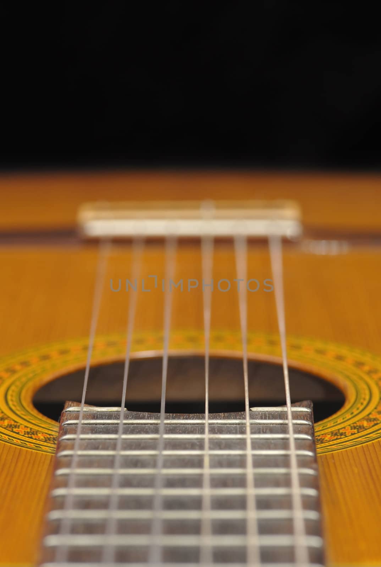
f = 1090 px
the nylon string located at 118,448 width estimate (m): 0.001
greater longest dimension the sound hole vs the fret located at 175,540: sound hole
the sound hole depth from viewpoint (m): 0.329
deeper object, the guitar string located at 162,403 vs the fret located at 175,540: guitar string
